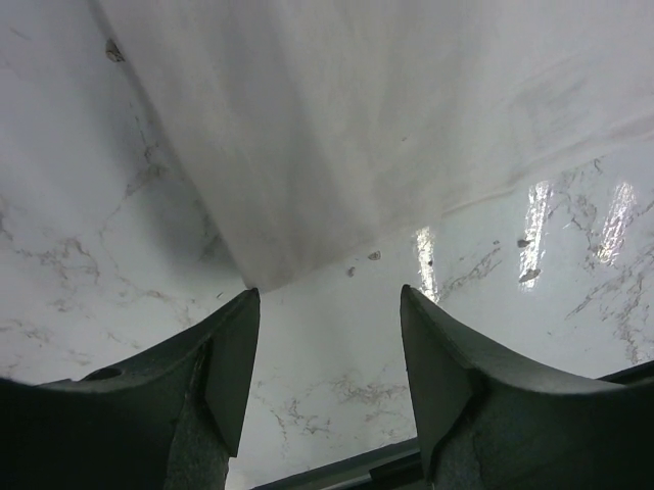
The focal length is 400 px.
**Question:** How long would a straight line from the spot at [232, 291] to the spot at [131, 253] be? Measure in mm. Just the number.
**Answer:** 41

**Question:** When you look at this picture and think about how far things are from the camera, which would you say is nearer, the spot at [412, 275] or the spot at [273, 113]?
**Answer:** spot at [273, 113]

**Question:** Guess how far the spot at [131, 253] is from the lens. Measure in mm. Just the number.
**Answer:** 143

**Question:** depth of the spot at [232, 291] relative to the spot at [84, 213], how much more
Measure in mm. Just the number.
**Answer:** 34

**Question:** what is distance of the spot at [526, 283] to the camera
Measure in mm. Just the number.
**Answer:** 201

